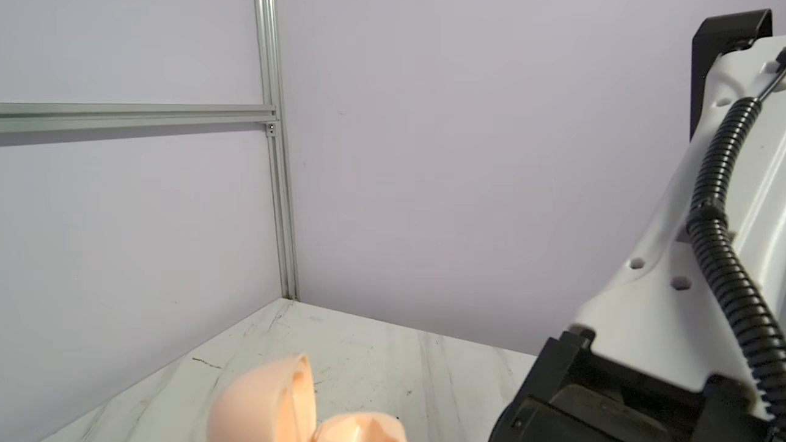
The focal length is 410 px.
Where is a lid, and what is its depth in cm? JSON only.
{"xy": [260, 433], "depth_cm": 7.0}
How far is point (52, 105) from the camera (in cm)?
51.3
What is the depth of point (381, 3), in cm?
73.2
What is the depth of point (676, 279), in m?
0.162
